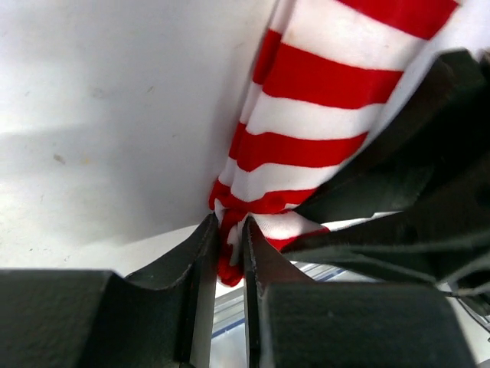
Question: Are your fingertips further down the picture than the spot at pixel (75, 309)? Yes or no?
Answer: no

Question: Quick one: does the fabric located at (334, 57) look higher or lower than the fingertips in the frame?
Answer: higher

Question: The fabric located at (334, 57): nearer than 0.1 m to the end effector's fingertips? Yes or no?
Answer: yes

